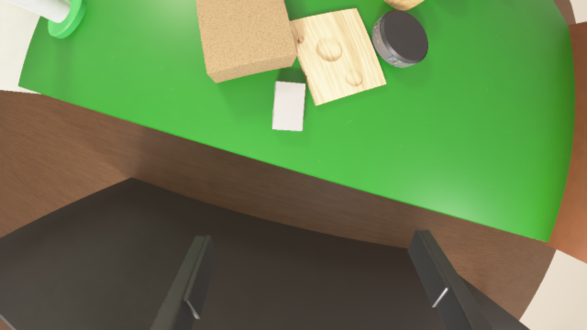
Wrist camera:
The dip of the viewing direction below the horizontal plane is 79°.
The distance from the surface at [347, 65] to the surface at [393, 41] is 75 mm.
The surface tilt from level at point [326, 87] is 0°.
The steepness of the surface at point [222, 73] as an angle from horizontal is 89°.
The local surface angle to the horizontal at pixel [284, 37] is 0°.
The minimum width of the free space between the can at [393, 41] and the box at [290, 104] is 123 mm.
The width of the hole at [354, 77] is 26 mm.
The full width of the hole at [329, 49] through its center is 37 mm.
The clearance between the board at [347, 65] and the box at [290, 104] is 7 mm.
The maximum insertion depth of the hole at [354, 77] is 5 mm.
